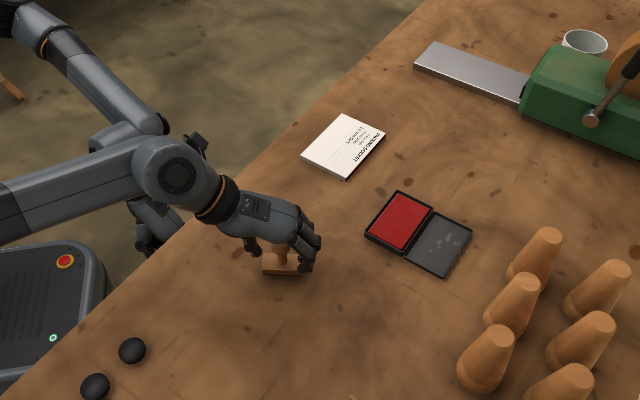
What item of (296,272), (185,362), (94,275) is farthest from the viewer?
(94,275)

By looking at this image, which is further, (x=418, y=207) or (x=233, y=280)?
(x=418, y=207)

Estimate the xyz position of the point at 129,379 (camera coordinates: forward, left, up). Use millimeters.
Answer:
(683, 255, -240)

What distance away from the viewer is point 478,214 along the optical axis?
862 millimetres

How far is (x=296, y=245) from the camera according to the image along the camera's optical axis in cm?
66.7

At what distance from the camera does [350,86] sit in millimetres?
1078

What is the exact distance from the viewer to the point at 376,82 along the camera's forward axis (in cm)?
108.7

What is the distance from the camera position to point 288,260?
30.67 inches

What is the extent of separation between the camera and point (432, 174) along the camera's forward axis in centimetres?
91.9

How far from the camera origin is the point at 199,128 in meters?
2.191

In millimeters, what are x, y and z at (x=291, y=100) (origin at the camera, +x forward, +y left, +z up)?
(2311, 129, 451)

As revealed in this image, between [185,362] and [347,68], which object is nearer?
[185,362]

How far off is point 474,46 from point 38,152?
178.0 cm

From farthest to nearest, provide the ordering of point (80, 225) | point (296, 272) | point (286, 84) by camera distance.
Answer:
1. point (286, 84)
2. point (80, 225)
3. point (296, 272)

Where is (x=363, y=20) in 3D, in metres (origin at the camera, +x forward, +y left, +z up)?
(2.730, -0.233, 0.961)

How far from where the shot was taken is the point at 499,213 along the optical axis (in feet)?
2.833

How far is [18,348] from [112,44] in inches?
69.07

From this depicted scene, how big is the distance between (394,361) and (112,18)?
2.655 metres

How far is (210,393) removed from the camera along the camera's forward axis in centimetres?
67.1

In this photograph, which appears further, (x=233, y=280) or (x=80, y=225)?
(x=80, y=225)

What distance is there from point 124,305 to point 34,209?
0.765ft

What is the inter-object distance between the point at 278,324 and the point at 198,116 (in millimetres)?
1671

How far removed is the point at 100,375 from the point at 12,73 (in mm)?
2274
